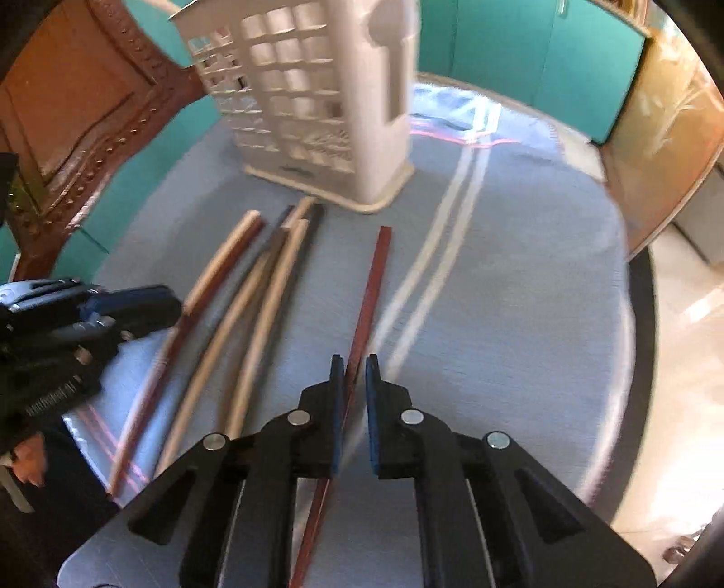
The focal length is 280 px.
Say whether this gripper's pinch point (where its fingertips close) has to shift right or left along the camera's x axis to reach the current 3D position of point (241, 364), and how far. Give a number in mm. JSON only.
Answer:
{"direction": "left", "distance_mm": 61}

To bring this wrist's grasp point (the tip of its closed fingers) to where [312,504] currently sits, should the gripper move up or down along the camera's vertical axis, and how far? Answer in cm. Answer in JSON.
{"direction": "down", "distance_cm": 6.2}

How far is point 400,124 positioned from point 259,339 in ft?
0.465

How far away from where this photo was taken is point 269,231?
17.1 cm

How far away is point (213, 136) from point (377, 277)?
236mm

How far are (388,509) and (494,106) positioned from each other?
303 millimetres

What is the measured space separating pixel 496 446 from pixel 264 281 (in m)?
0.136

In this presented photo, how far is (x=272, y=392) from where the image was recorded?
12.8 centimetres

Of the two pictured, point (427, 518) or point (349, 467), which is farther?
point (349, 467)

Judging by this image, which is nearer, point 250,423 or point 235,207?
point 250,423

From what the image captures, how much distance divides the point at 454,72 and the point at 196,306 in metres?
1.495

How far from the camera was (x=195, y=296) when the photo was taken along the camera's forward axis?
0.145 metres

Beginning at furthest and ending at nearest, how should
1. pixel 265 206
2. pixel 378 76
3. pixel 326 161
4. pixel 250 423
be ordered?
pixel 265 206 > pixel 326 161 > pixel 250 423 > pixel 378 76

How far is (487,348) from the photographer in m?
0.128

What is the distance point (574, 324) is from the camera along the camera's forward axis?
124mm

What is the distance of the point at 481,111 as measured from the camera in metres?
0.191

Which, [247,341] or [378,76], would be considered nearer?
[378,76]

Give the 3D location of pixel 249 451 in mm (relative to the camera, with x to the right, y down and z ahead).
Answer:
(-33, 47, 69)

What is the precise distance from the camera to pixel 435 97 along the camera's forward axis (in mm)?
209

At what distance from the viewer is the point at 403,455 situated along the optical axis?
69 millimetres

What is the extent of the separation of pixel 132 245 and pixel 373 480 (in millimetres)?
248

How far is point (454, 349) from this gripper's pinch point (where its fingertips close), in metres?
0.048

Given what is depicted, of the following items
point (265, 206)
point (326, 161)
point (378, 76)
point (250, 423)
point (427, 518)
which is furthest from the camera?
point (265, 206)

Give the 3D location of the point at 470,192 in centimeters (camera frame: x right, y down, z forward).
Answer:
(7.6, -6.9, 16.8)

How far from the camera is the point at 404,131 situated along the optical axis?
0.475 feet

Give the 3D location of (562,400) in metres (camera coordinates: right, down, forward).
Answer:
(0.108, 0.056, 0.110)

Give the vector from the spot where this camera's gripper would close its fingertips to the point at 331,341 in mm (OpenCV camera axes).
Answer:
(-14, -13, 9)
